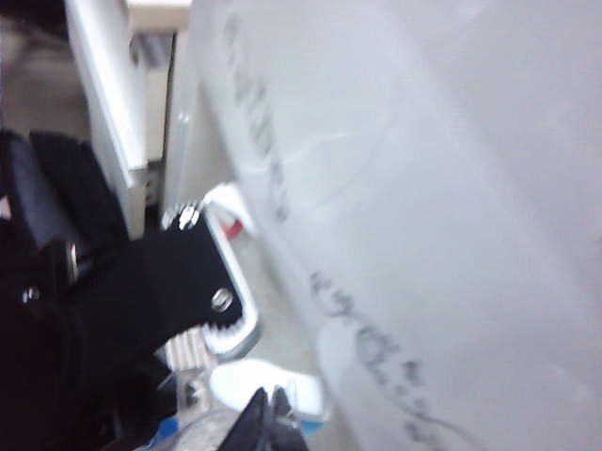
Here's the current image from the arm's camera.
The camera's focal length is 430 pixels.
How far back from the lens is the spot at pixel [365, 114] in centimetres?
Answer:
11.6 centimetres
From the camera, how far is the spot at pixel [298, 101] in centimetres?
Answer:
14.3 centimetres
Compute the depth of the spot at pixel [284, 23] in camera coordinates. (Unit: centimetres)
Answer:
14.1 centimetres
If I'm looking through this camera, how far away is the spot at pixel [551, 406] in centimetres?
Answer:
8.7 centimetres
